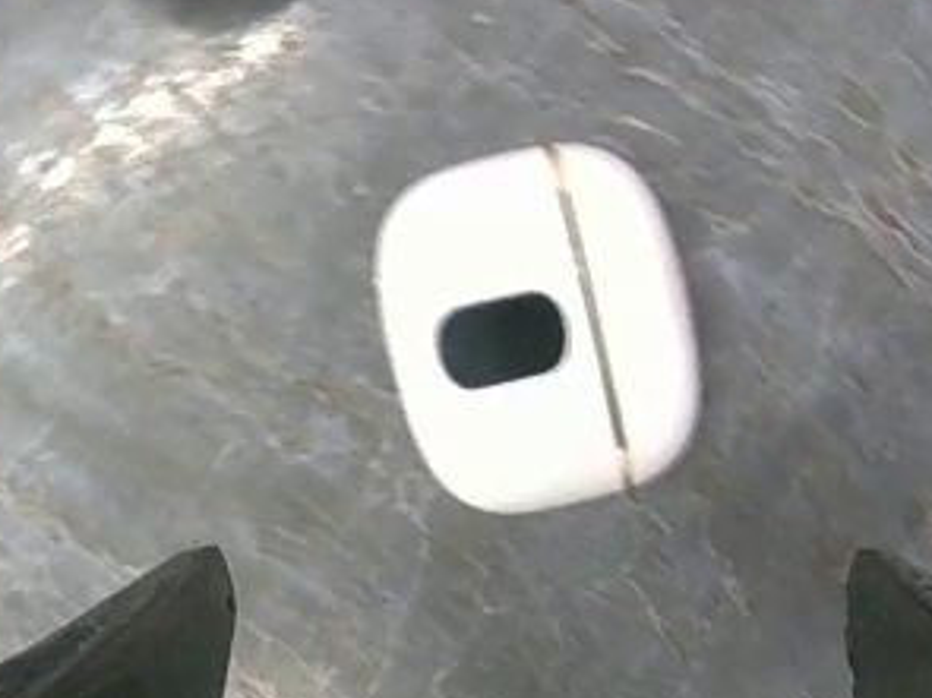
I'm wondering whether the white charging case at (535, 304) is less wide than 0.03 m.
no
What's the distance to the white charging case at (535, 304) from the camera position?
about 0.177 m
